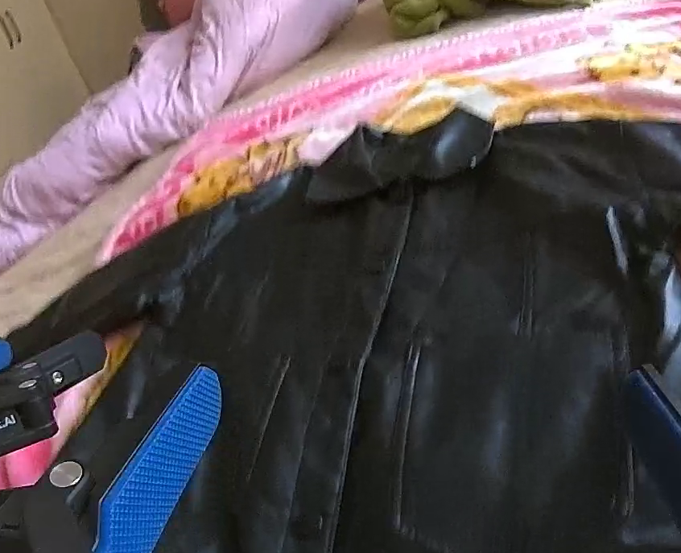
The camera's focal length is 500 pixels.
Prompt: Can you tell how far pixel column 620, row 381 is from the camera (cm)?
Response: 24.0 cm

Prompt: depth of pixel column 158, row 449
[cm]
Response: 9.1 cm

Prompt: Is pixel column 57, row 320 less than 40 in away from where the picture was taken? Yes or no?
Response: yes

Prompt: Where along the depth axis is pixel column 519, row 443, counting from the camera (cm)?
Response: 24.5 cm

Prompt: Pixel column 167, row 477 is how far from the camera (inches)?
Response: 3.7 in

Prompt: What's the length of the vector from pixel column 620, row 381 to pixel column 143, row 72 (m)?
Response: 1.157 m

